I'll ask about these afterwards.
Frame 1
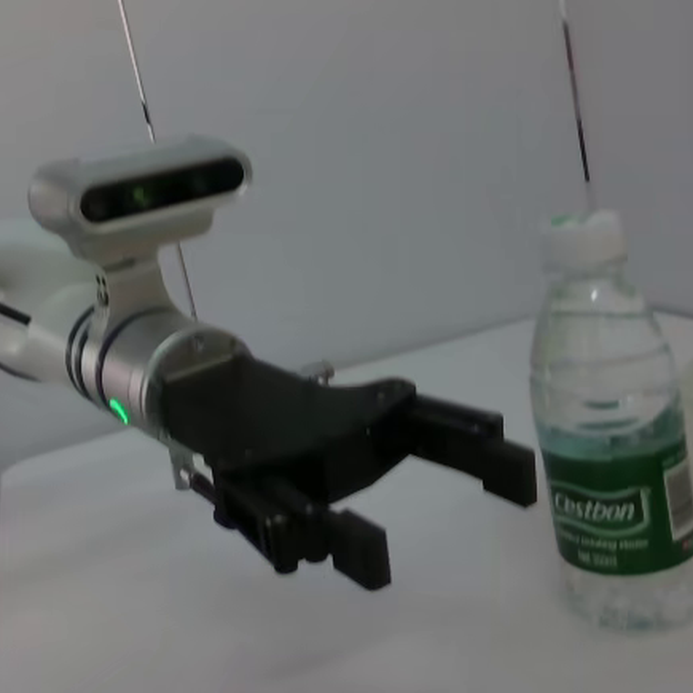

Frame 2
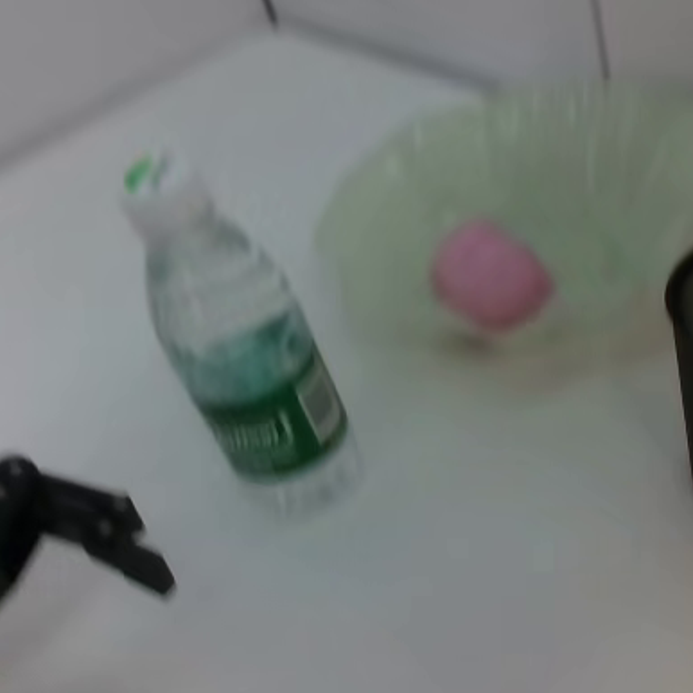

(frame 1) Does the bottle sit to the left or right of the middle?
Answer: right
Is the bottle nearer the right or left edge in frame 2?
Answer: left
